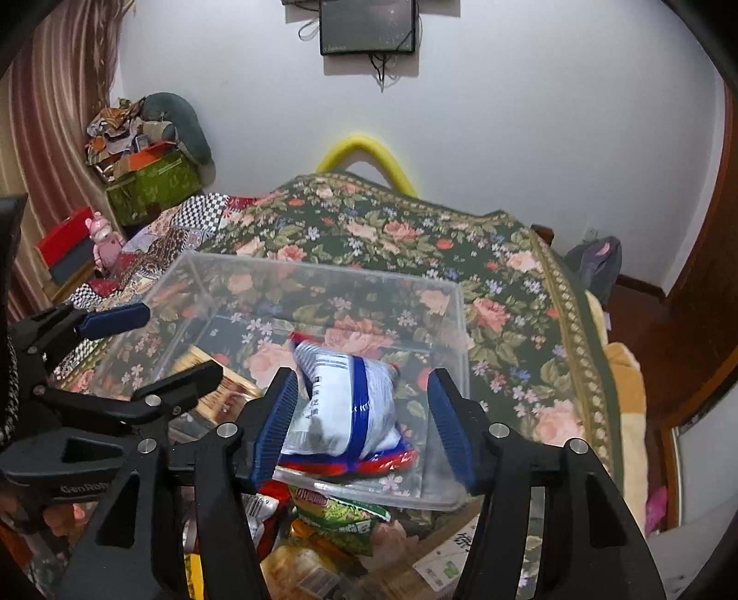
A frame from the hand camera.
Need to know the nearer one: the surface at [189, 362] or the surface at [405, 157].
the surface at [189, 362]

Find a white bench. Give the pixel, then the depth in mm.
I don't see a white bench.

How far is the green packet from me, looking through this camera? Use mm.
121mm

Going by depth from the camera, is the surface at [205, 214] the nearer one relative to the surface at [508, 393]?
nope

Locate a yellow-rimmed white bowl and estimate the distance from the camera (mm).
I don't see any yellow-rimmed white bowl in this image.

